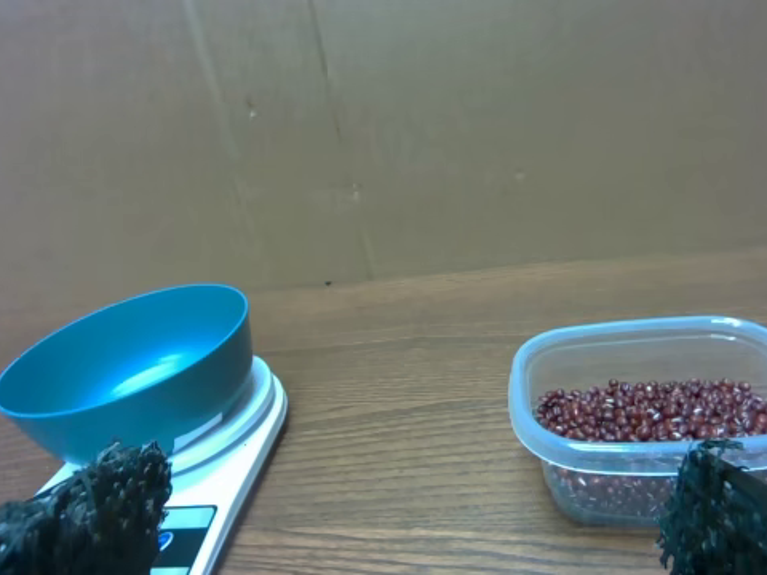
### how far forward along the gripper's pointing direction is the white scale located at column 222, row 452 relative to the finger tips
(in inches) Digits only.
8.0

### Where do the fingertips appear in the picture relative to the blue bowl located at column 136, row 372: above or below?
below

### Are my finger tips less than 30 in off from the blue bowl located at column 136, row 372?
yes

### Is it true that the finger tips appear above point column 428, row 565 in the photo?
yes

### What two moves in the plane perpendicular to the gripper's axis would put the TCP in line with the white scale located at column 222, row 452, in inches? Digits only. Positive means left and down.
[5.6, 7.2]

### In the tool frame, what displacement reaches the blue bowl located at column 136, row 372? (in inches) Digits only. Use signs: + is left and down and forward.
[9.5, 6.8, 11.3]

